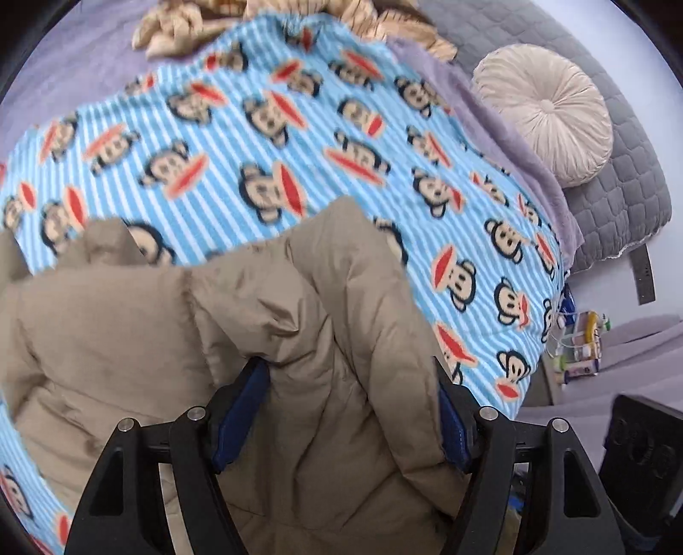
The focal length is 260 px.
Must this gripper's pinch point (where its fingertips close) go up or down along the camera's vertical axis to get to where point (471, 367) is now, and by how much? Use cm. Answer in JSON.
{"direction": "down", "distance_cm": 5.6}

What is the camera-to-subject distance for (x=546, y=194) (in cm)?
41.8

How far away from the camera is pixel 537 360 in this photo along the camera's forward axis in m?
0.317

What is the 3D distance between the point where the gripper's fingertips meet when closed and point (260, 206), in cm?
18.6

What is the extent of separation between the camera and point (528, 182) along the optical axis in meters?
0.418

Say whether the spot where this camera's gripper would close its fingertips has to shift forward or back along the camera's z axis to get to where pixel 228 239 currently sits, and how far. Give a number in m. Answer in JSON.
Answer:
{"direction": "forward", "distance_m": 0.094}

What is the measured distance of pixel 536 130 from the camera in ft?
1.213

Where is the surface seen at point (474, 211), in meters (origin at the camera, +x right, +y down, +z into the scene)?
(0.185, -0.113, 0.328)

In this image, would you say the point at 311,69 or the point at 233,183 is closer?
the point at 233,183

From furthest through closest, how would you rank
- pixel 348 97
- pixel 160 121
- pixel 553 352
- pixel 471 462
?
pixel 553 352
pixel 348 97
pixel 160 121
pixel 471 462

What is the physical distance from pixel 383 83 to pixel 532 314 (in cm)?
43.2

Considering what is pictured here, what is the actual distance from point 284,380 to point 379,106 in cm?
40.3

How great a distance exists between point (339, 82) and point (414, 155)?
170 mm

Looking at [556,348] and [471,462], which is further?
[556,348]

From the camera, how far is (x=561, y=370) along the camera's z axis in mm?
696

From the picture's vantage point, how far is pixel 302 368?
116 millimetres

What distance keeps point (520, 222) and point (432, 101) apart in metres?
0.251

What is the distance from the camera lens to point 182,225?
0.677ft

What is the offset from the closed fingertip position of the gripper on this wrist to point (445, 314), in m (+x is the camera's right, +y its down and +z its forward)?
(0.116, -0.008, 0.157)

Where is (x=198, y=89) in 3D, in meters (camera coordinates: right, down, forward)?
(-0.188, -0.262, 0.223)

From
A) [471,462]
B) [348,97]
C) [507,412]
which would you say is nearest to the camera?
[471,462]

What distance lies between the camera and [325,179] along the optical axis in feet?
0.911

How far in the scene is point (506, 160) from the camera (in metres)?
0.410

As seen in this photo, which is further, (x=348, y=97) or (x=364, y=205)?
(x=348, y=97)

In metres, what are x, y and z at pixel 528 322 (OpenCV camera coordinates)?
(0.271, 0.045, 0.317)

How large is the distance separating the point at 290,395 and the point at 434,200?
0.987ft

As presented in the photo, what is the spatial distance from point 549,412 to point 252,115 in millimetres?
1055
